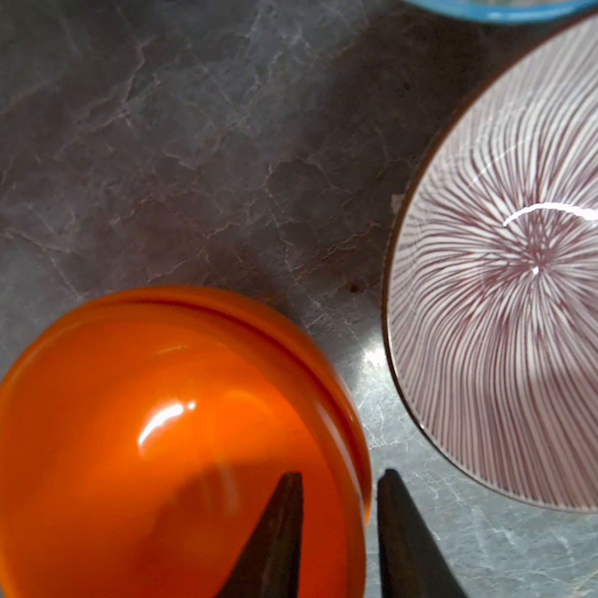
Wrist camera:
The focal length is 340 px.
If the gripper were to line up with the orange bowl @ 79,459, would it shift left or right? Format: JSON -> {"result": "left"}
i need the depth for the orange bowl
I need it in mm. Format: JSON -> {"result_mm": 111}
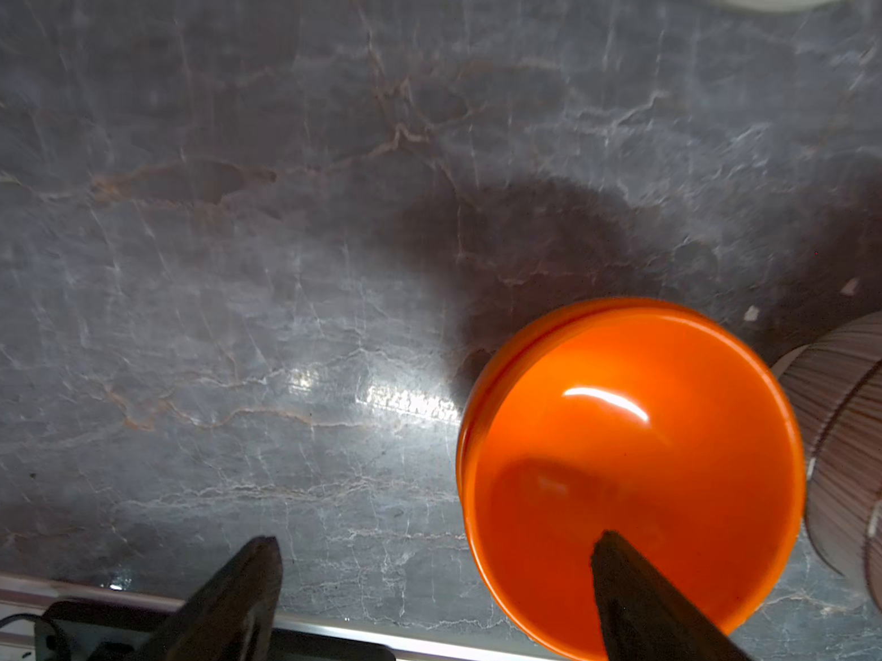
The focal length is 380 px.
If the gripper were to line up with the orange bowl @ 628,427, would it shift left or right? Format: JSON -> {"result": "right"}
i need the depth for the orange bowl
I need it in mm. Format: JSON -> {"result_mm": 162}
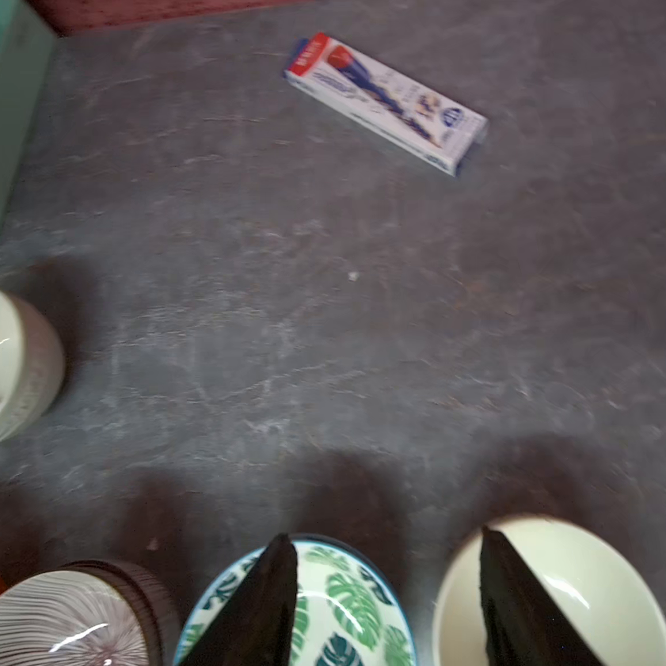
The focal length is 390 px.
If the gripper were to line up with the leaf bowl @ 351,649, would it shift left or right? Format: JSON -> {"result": "left"}
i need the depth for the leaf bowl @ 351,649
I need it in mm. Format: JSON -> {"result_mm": 237}
